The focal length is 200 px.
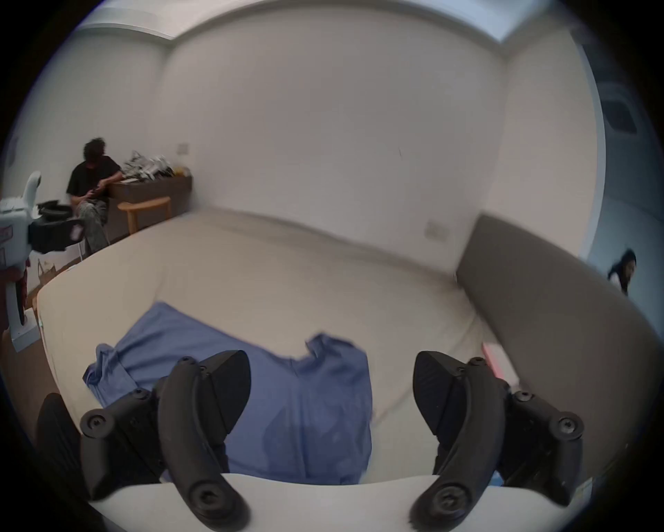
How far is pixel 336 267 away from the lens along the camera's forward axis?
929 mm

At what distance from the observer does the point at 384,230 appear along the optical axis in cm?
125.5

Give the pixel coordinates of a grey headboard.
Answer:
[539,307]

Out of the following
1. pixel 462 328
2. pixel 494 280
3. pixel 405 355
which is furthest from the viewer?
pixel 494 280

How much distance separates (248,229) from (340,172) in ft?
2.204

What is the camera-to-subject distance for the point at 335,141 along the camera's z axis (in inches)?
42.00

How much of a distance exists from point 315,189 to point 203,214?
2.746 feet

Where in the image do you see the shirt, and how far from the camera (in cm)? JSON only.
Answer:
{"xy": [288, 402], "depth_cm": 34.6}

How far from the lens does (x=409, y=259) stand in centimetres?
125.8

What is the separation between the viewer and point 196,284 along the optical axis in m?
0.586

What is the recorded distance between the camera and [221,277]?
65.9cm

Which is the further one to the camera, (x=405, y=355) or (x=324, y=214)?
(x=324, y=214)

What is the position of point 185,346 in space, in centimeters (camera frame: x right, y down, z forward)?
(-36.9, 20.0, 37.8)

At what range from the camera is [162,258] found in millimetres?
651

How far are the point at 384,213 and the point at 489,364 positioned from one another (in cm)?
102.4

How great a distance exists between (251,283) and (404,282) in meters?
0.710

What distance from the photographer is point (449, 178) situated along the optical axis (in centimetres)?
102.4

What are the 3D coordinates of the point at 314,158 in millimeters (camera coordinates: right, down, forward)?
(-110, -692, 1135)

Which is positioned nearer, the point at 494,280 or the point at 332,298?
the point at 332,298
